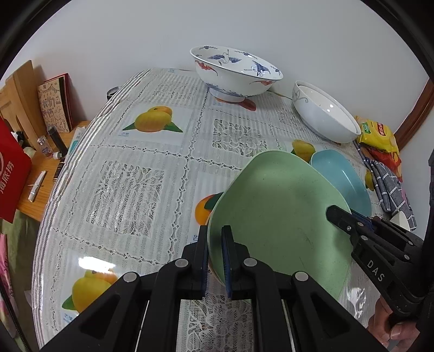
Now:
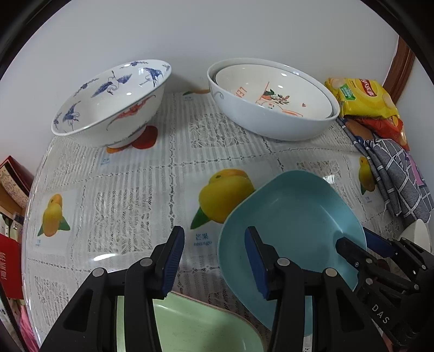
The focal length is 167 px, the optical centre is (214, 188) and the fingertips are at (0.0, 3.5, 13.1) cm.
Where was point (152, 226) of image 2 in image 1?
[268, 147]
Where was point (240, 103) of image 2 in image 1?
[316, 108]
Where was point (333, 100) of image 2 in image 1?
[357, 127]
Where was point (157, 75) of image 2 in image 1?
[263, 70]
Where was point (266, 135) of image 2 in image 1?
[320, 132]
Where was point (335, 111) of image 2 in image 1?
[358, 133]
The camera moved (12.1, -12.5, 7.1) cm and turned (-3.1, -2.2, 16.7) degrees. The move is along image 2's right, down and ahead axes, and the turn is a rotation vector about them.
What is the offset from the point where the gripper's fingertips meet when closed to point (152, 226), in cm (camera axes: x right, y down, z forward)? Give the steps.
Same point in image 1: (268, 147)
Lens distortion: small
With the camera's turn undone = (268, 147) rotated by (3.1, 2.2, -16.7) degrees = (260, 122)
Shift in x = 260 - 152 = 108 px
Pixels from centre = 260 - 214 = 46 px
Depth = (focal length × move right - pixels from centre × move ahead) / shift = (167 × 12.1 - 46 × 7.1) / 108 = (2020.7 - 326.6) / 108 = 1694.1 / 108 = 15.7 cm
Right of the camera ≈ -6.2 cm
Down from the camera ≈ 3.8 cm
From the fingertips = (right, down, depth) - fingertips = (-6.2, 3.8, 15.7) - (0.0, 3.5, 13.1) = (-6.2, 0.3, 2.6) cm
Would the fingertips close on that exact spot? no
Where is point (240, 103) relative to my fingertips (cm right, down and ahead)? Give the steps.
Same point in image 1: (316, 108)
Lens distortion: too large to triangulate
Depth ≈ 15.4 cm
Right of the camera ≈ 2.7 cm
Down from the camera ≈ -8.7 cm
From the fingertips = (right, down, depth) - fingertips = (2.7, -8.7, 15.4) - (0.0, 3.5, 13.1) = (2.7, -12.2, 2.3) cm
Would the fingertips close on that exact spot? no
